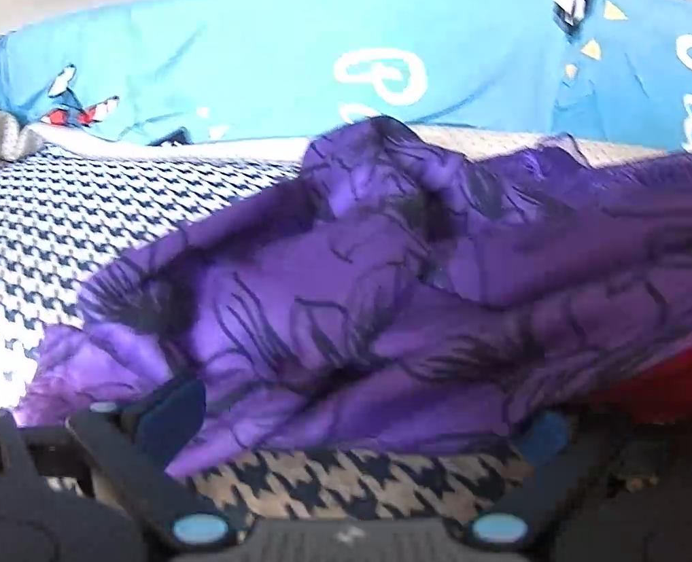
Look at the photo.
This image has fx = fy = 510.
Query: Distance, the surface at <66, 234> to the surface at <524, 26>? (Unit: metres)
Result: 0.440
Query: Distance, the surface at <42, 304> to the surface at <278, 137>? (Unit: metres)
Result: 0.262
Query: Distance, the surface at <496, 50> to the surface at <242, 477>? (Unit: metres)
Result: 0.392
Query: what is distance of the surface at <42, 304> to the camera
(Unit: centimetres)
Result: 31.6
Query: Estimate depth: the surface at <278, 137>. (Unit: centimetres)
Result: 46.3
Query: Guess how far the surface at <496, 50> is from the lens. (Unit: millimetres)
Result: 403
